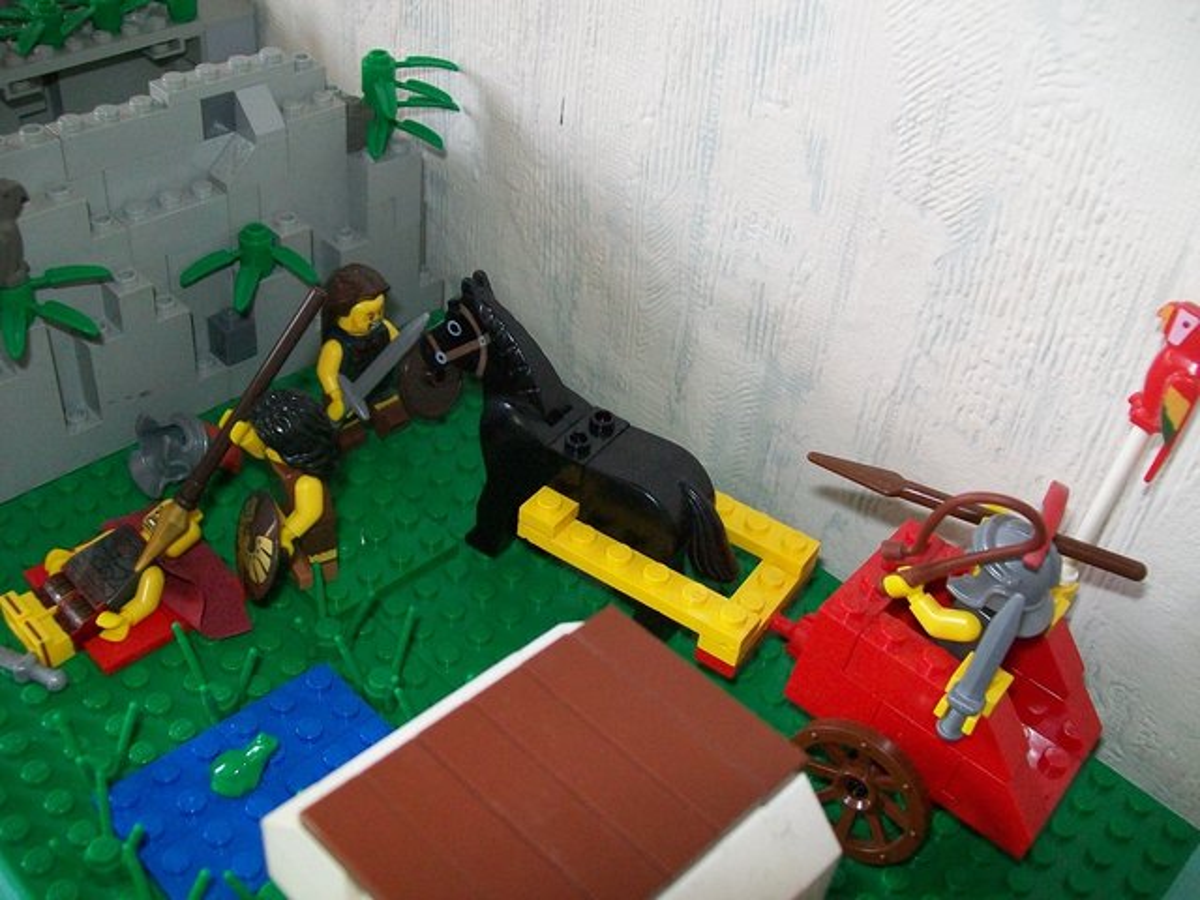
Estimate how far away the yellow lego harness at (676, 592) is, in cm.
23.7
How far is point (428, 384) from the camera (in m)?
0.278
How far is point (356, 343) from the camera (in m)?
0.269
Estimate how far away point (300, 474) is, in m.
0.231
